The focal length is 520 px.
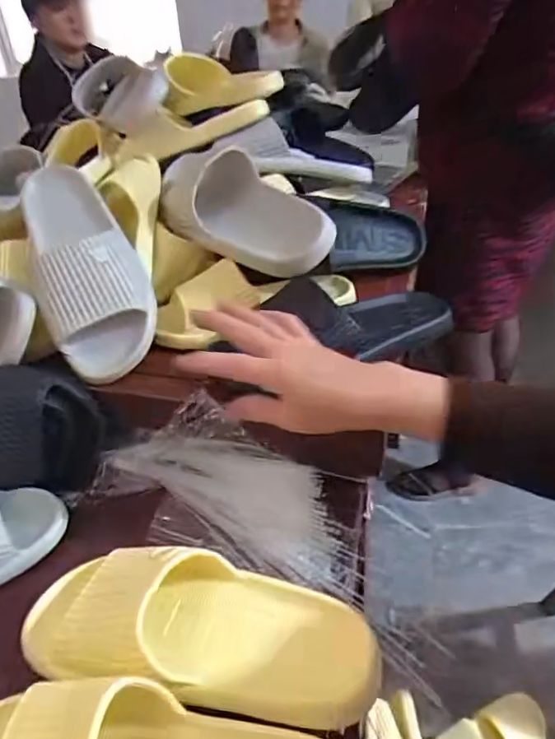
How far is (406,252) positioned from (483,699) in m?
0.95

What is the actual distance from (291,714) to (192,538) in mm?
169

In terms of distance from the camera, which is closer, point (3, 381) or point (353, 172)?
point (3, 381)

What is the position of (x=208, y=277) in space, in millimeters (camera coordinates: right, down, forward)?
(-78, -104, 597)

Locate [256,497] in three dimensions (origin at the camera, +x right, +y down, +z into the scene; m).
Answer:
(-0.019, 0.117, 0.482)

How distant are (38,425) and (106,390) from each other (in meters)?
0.07

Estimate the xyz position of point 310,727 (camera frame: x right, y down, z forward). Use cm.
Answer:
(2.1, 22.4, 32.9)

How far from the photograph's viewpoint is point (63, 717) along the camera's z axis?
32.5 centimetres

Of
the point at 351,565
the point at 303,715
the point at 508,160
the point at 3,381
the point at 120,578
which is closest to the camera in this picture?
the point at 303,715

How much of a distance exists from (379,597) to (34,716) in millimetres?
1042

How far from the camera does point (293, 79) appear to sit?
133.4cm

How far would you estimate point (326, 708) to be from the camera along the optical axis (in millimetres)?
330

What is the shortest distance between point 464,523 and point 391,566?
232 millimetres

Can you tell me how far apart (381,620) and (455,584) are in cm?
21.9

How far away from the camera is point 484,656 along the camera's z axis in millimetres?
1122

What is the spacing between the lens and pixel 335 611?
14.60 inches

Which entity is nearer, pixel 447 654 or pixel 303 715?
pixel 303 715

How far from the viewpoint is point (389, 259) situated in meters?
0.69

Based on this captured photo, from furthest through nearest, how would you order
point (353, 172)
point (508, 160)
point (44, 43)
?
1. point (44, 43)
2. point (508, 160)
3. point (353, 172)

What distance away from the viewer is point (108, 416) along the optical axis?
52.5cm

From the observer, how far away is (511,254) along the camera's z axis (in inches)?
44.06

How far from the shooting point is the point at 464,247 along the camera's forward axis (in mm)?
1195

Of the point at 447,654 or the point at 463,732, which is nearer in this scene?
the point at 463,732
